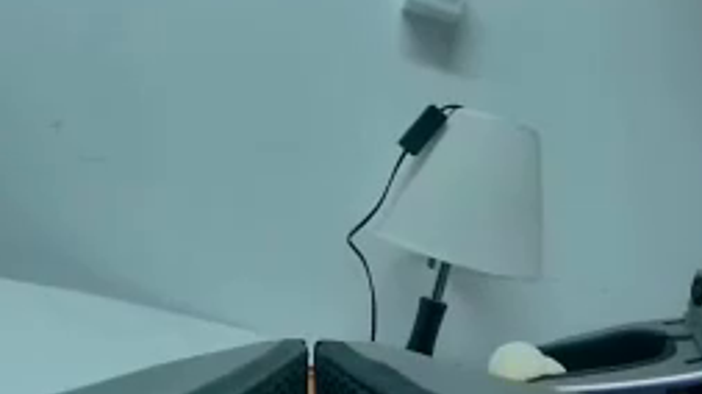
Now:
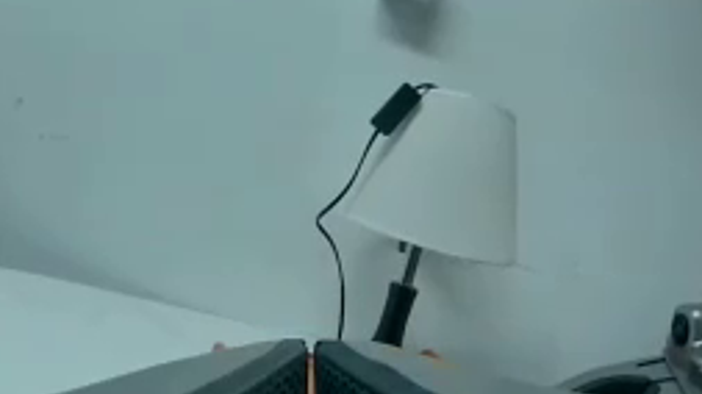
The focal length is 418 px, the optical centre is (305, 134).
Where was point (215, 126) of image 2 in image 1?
[247, 148]
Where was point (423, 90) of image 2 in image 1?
[449, 110]
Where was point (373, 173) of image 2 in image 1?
[402, 192]
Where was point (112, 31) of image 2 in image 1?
[146, 59]
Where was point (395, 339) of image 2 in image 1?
[425, 351]
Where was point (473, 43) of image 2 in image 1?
[496, 57]
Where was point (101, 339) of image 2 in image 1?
[143, 355]
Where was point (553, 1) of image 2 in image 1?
[574, 14]
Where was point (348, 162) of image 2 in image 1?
[377, 182]
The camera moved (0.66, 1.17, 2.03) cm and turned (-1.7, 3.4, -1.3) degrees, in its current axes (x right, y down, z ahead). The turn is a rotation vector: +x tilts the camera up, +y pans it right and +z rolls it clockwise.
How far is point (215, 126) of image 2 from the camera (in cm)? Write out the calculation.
Same point in image 1: (247, 148)
Lens distortion: small
With the camera's turn undone = (247, 148) rotated by (1.7, -3.4, 1.3) degrees = (221, 134)
Shift in y = 134 - 126 = 8 px, too small to triangulate
Estimated depth: about 59.5 cm
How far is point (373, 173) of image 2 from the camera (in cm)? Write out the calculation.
Same point in image 1: (402, 192)
Lens distortion: small
With the camera's turn undone = (402, 192) rotated by (1.7, -3.4, 1.3) degrees = (375, 181)
Shift in y = 181 - 173 = 8 px, too small to triangulate
Estimated depth: about 45.0 cm
